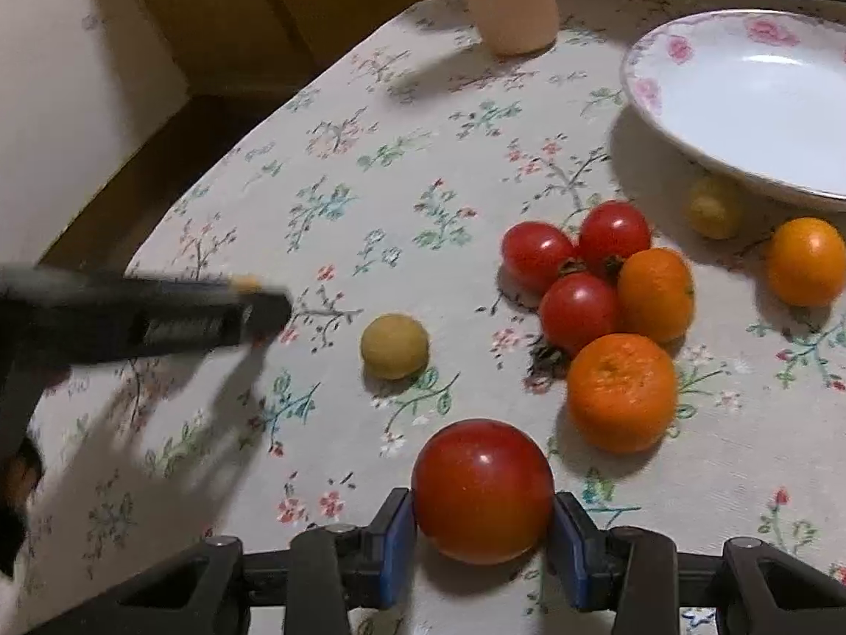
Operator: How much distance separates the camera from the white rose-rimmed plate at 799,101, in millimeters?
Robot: 230 millimeters
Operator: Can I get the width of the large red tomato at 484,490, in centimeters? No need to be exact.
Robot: 4 centimeters
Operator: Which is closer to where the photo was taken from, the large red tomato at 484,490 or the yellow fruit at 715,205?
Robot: The large red tomato
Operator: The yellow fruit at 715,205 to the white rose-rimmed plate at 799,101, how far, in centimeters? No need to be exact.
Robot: 12 centimeters
